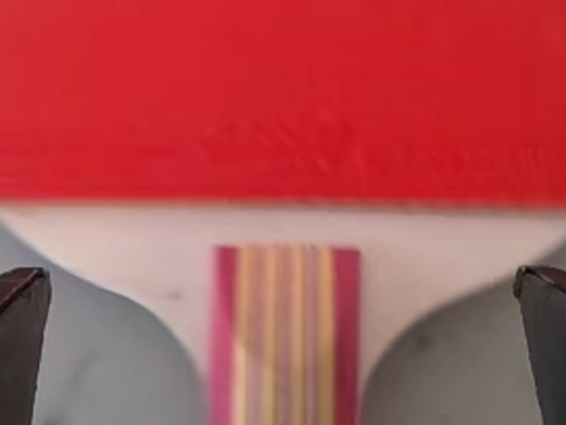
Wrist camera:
Let me know the depth of pixel (459, 328). [mm] Roughly is fine.
Answer:
150 mm
From where this photo was taken, how far away is pixel (525, 75)? [mm] Roughly is fine.
Answer:
150 mm
Checking: how far is pixel (477, 320) from my camera right now? [mm] Roughly is fine.
Answer:
151 mm
please estimate depth for pixel (34, 187)
[mm] Roughly is fine.
Answer:
146 mm
Tell me if pixel (482, 13) is nearer to the camera than 400 mm. Yes or no?
Answer:
yes
